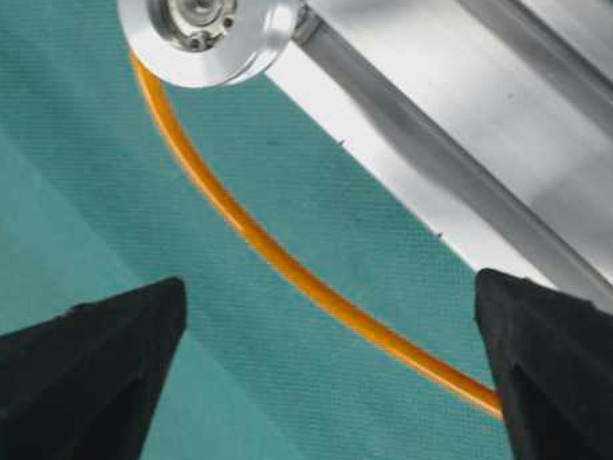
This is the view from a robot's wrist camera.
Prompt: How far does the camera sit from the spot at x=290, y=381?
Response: 25.5 cm

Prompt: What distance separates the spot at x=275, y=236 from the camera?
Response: 24.9 cm

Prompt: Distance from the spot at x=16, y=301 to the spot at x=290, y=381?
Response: 10.2 cm

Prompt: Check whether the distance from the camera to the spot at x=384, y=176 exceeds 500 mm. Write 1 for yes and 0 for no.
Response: 0

